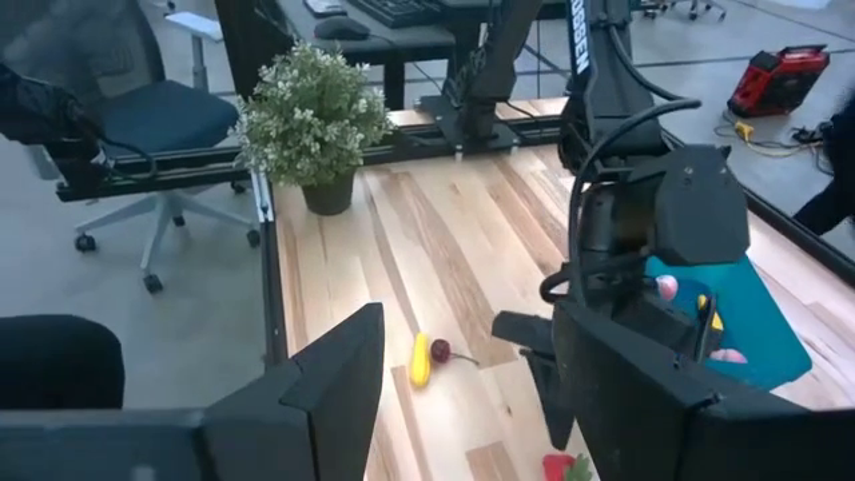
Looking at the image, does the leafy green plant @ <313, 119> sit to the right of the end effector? No.
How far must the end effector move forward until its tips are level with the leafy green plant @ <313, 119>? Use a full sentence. Only counting the approach direction, the leafy green plant @ <313, 119> is forward of the fingertip plane by 396 millimetres.
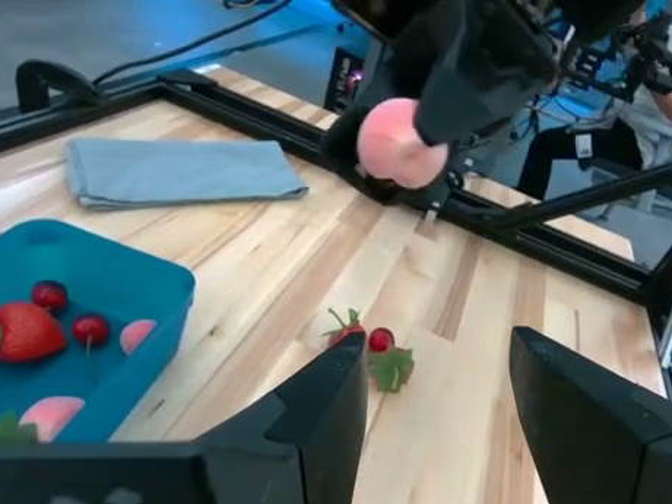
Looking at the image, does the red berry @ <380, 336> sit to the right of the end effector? No.
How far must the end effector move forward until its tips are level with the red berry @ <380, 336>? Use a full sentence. Only counting the approach direction, the red berry @ <380, 336> is forward of the fingertip plane by 266 millimetres.
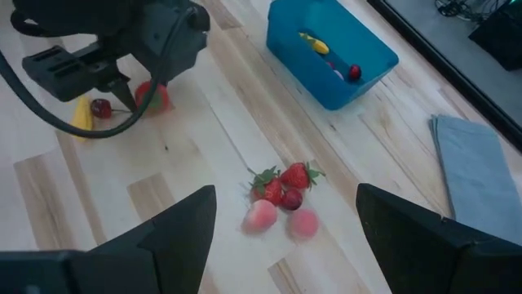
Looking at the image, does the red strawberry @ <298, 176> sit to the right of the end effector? Yes.
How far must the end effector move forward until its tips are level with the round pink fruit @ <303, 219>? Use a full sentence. Only counting the approach direction, the round pink fruit @ <303, 219> is forward of the fingertip plane by 151 millimetres.
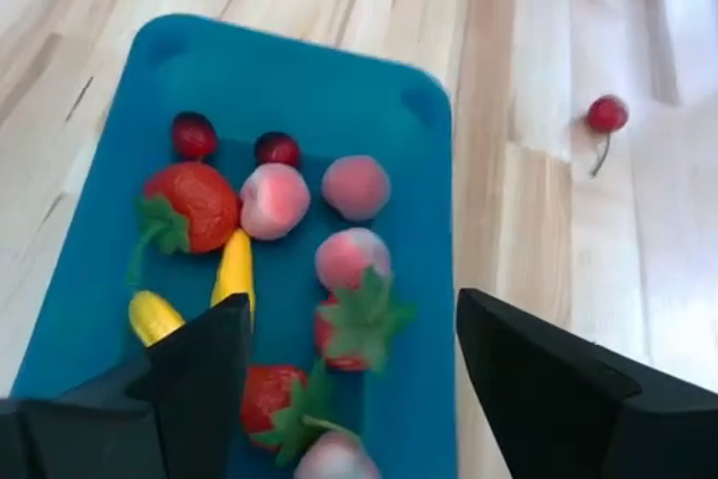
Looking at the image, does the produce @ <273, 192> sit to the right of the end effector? No.
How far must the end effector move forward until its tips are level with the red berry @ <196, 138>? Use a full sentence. Only counting the approach direction, the red berry @ <196, 138> is forward of the fingertip plane by 114 millimetres.
